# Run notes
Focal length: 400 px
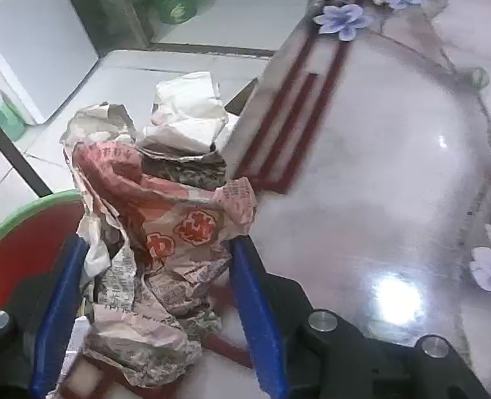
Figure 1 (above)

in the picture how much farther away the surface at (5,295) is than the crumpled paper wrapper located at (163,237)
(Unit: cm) 27.6
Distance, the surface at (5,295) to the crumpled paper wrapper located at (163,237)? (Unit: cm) 38.1
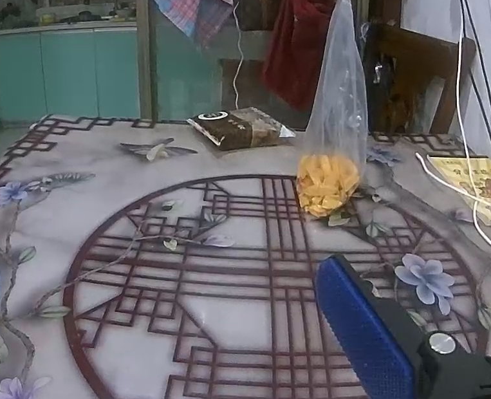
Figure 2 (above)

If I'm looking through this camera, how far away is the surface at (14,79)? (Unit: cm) 241.0
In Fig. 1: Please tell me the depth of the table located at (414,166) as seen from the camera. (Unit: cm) 25.5
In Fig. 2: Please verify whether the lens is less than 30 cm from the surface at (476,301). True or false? False.
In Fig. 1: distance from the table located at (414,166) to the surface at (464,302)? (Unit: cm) 9.9
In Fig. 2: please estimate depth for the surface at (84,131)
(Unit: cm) 67.7
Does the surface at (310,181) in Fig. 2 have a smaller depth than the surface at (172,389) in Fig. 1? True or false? False.
